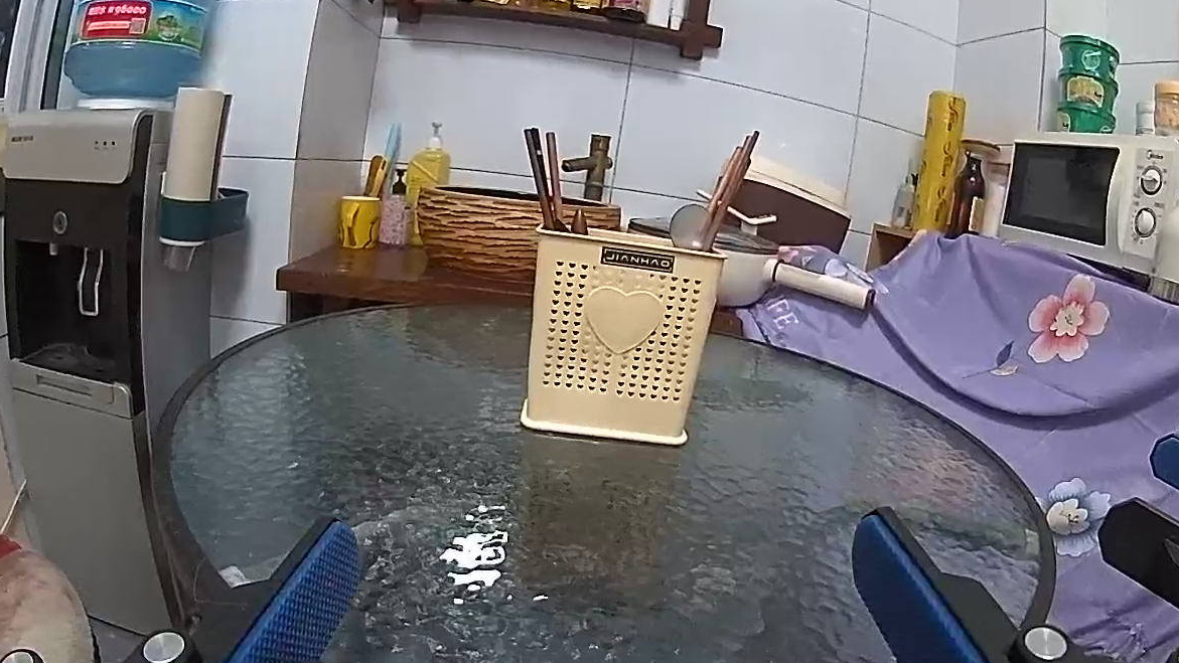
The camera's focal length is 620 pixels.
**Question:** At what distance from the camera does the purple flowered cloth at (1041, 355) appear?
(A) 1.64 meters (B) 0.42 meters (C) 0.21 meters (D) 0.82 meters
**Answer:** (D)

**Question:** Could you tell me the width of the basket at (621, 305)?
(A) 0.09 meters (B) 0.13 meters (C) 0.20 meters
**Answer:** (B)

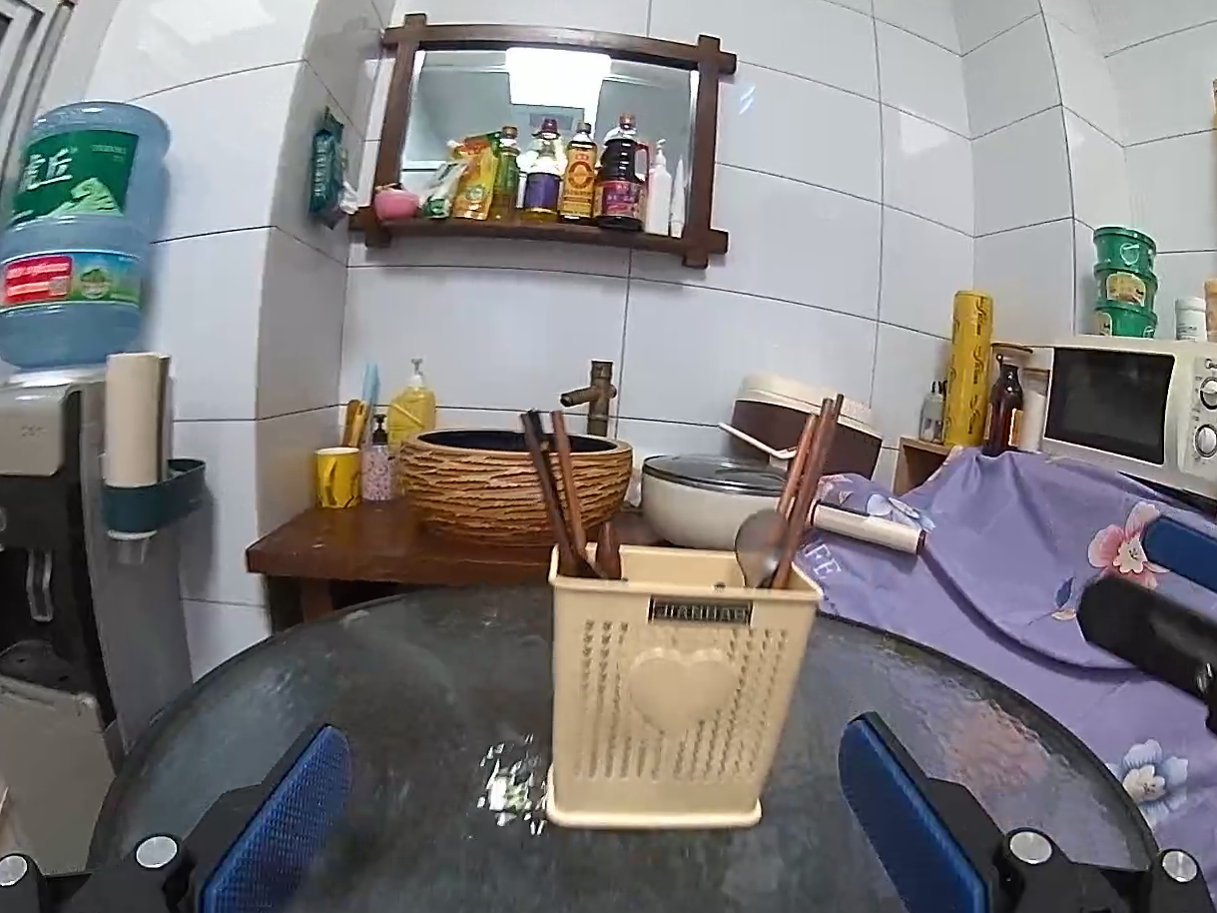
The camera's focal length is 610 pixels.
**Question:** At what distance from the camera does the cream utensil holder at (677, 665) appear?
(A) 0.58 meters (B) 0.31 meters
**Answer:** (B)

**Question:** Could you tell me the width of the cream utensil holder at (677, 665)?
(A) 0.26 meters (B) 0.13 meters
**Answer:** (B)

